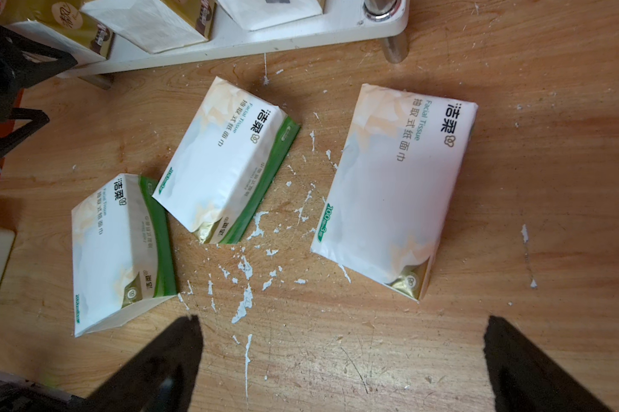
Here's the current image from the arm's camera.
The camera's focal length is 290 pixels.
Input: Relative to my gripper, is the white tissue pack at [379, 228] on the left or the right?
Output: My answer: right.
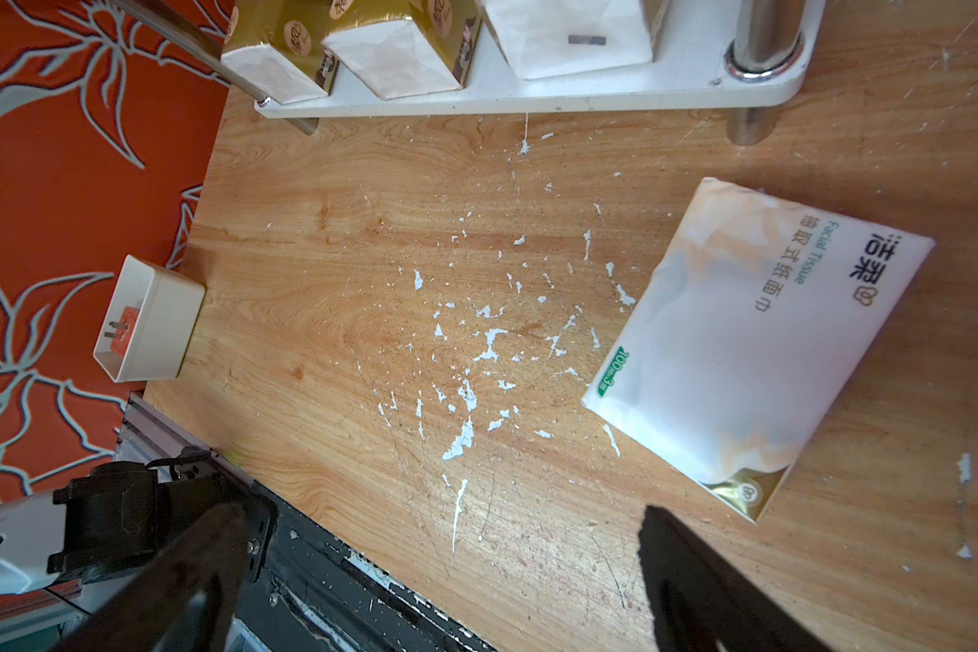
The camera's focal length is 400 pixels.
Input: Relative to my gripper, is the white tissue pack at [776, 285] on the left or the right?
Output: My answer: right.
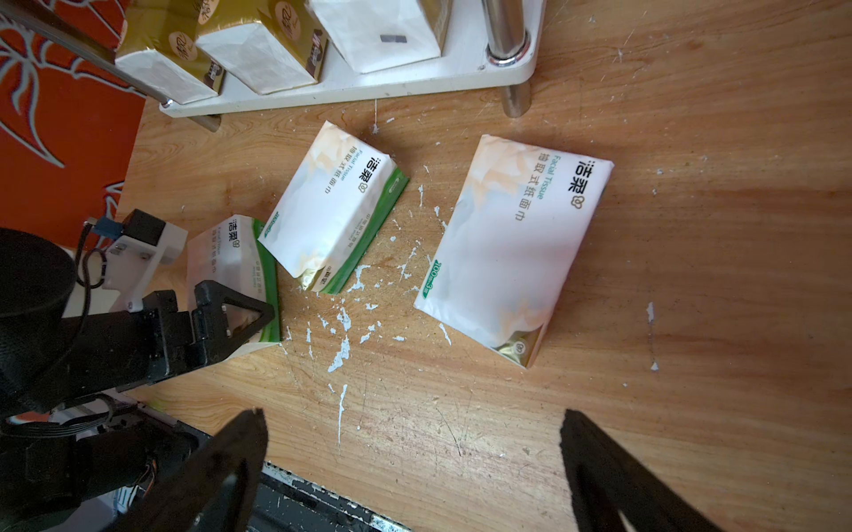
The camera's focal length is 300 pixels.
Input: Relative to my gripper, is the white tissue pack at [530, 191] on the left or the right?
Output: My answer: right.
